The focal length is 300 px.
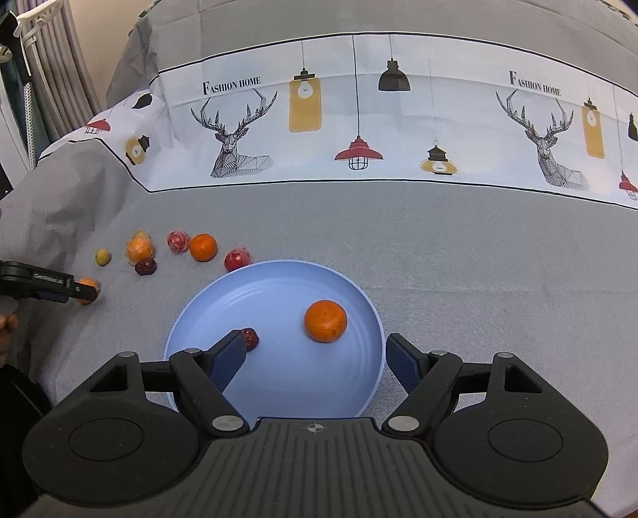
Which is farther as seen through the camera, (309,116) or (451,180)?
(309,116)

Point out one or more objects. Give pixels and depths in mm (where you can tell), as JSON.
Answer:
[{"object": "wrapped orange", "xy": [89, 282]}, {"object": "grey cloth", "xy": [459, 279], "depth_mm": 299}, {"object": "plate", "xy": [279, 383], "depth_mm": 244}]

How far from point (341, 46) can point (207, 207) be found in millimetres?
385

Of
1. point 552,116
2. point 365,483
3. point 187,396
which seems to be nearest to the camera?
point 365,483

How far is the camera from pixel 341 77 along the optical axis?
471 mm

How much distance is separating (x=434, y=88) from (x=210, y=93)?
1.462 feet

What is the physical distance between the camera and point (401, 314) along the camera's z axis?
28.1 cm

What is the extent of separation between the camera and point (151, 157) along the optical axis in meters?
0.539

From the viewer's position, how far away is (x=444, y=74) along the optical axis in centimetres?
42.5

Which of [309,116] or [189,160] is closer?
[309,116]

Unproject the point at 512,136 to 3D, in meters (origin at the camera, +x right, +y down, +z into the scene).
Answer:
(0.364, -0.242, 0.428)

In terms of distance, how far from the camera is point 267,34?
0.453m

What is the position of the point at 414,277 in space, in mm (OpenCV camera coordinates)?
(106, 10, 311)

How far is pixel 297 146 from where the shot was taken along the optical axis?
0.515 metres

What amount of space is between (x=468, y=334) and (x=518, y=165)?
14.51 inches

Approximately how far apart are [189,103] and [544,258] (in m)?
0.702

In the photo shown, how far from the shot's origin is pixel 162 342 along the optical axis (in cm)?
28.8

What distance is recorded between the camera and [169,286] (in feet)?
1.137
